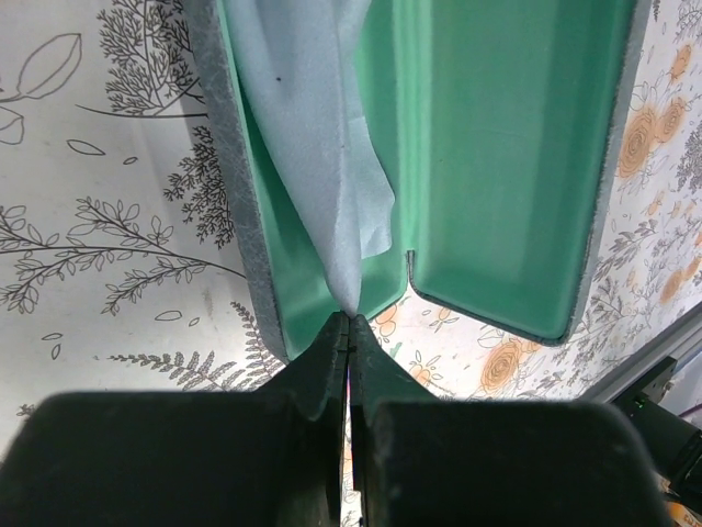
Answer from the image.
What's the length of the vector from the spot at [210, 314] to the spot at [380, 57]?
(A) 10.9 cm
(B) 21.9 cm
(C) 15.4 cm
(A)

In this picture, how far from the camera is the spot at [63, 32]?
(A) 10.5 cm
(B) 23.1 cm
(A)

Which sits further from the lens, the spot at [459, 87] or the spot at [439, 356]?
(A) the spot at [439, 356]
(B) the spot at [459, 87]
(A)

